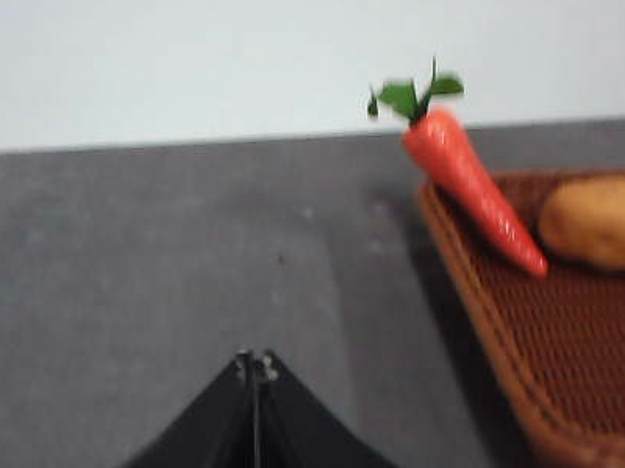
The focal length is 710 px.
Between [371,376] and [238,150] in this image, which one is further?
[238,150]

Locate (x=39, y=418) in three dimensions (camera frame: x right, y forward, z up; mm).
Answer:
(-154, 392, -105)

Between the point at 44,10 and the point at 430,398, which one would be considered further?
the point at 44,10

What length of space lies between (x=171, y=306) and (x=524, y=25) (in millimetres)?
494

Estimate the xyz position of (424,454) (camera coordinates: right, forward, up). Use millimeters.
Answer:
(57, 374, -114)

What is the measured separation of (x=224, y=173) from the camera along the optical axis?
701 mm

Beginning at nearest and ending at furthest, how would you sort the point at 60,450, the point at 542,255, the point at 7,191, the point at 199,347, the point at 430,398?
the point at 60,450, the point at 430,398, the point at 199,347, the point at 542,255, the point at 7,191

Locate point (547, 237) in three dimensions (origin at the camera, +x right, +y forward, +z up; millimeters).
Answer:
(161, 505, -3)

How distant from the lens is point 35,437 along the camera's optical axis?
37.9cm

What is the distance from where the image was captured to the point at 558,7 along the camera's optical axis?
2.471 ft

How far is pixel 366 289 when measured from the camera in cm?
51.3

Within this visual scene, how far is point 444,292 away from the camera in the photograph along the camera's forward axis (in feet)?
1.667

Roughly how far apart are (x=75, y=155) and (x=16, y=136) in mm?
67

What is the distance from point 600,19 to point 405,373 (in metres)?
0.515

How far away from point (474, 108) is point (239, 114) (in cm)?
25.8

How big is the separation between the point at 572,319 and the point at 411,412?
131 millimetres

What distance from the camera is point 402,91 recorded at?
1.682 feet

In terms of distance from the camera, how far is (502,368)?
34.0 centimetres

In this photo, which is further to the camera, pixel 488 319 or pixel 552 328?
pixel 552 328

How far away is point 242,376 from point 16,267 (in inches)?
18.61

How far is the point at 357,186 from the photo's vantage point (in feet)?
2.202

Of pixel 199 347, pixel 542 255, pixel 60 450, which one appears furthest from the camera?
pixel 542 255

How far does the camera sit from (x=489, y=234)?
50.3cm
